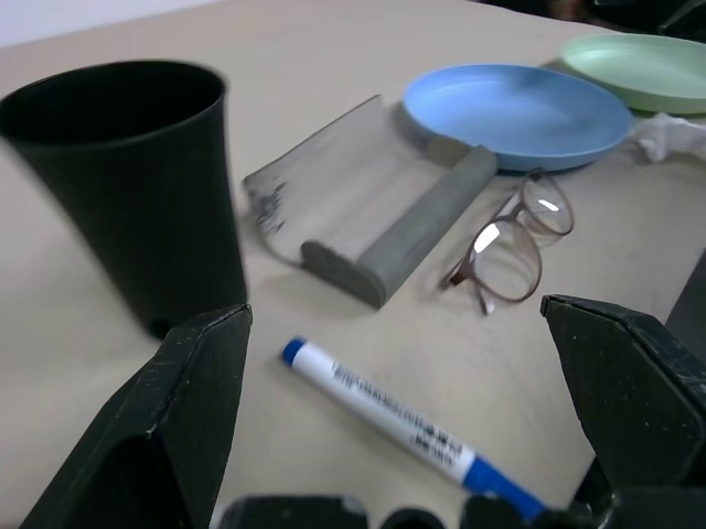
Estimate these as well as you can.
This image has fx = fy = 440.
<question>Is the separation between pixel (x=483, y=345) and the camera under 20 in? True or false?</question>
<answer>True</answer>
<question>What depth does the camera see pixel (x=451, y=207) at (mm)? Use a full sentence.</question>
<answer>Pixel (x=451, y=207) lies at roughly 263 mm from the camera.</answer>
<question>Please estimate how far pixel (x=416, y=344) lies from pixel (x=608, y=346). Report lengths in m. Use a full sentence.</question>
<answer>The 3D distance between pixel (x=416, y=344) and pixel (x=608, y=346) comes to 0.137 m.</answer>
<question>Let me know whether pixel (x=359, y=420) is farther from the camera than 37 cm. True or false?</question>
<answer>False</answer>
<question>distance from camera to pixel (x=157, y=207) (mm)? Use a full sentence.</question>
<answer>The estimated depth of pixel (x=157, y=207) from the camera is 156 mm.</answer>
